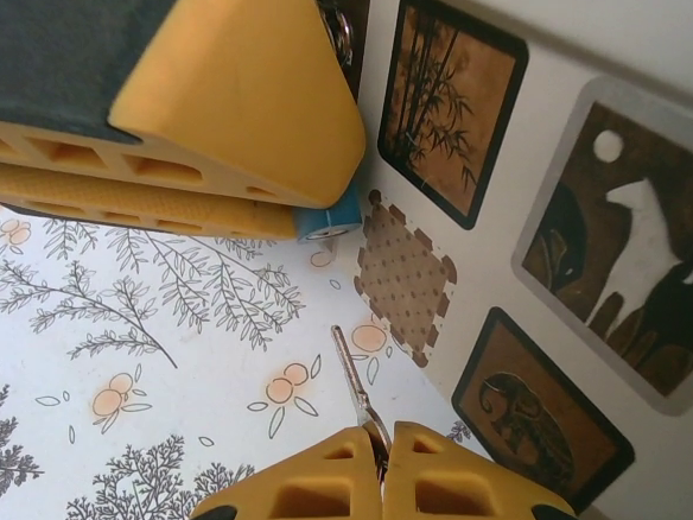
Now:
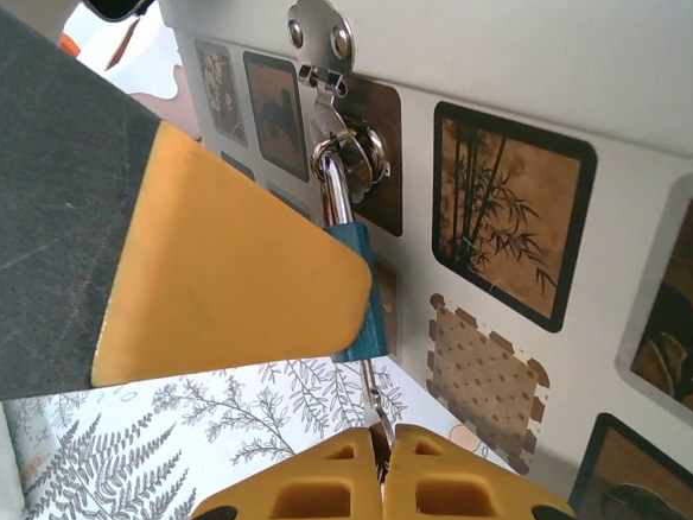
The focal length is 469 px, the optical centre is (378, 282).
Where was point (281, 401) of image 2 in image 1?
[147, 292]
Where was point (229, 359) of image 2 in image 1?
moved
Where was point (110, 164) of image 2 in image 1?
out of view
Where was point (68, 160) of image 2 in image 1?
out of view
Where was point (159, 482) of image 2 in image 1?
out of view
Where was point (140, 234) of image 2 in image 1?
out of view
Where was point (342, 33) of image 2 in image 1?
out of view
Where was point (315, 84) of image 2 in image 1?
out of view
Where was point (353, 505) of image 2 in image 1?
on the gripper
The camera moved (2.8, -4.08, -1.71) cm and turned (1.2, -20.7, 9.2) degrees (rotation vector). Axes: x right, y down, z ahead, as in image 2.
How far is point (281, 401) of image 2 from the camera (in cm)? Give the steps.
Match in image 1: (147, 292)
Lens distortion: small
With the camera's turn undone = (147, 292) rotated by (-1.2, 20.7, -9.2) degrees = (337, 321)
Parallax in y = 321 - 401 = -80 px
Pixels from centre = 321 - 282 = 39 px
Depth = (focal length * move down - pixels from centre * move ahead) / parallax = (469 * (-4.08) - 39 * (-1.71)) / (-80) = (-1913.52 - (-66.69)) / (-80) = -1846.83 / (-80) = 23.1 cm
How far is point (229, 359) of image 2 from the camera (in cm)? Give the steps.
Match in image 1: it moved, so can't triangulate
Depth by eye ≈ 6.6 cm
